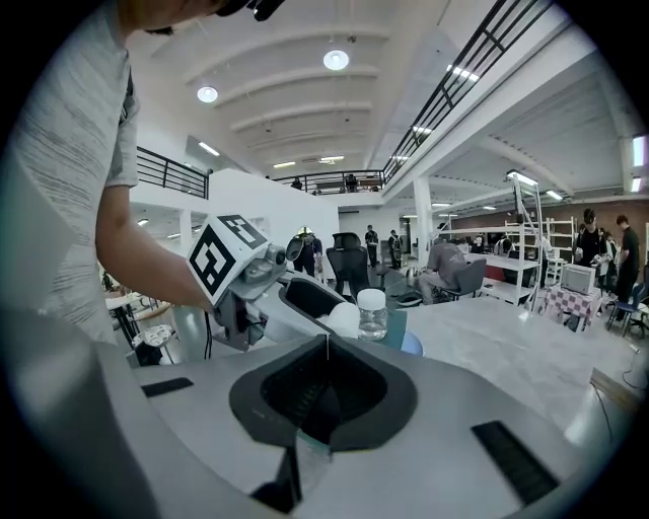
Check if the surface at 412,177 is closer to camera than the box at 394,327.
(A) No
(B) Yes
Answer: A
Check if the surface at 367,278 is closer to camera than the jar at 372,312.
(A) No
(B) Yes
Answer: A
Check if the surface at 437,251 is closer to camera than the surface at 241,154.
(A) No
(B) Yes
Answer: B
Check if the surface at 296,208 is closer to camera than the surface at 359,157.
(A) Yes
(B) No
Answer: A
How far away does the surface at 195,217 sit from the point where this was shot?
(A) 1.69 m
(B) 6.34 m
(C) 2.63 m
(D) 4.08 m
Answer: D
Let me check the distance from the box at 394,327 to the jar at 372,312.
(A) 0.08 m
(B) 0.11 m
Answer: B
